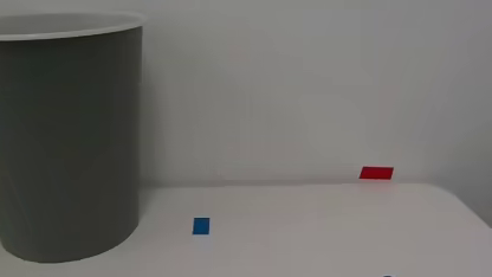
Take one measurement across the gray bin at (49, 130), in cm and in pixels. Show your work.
Physical span ~ 28.4 cm
Opposite edges: (33, 15), (33, 262)
Apparent span = 262 - 15 = 247 px
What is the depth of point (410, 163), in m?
0.633
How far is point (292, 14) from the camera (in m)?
0.551
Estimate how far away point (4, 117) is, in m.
0.401
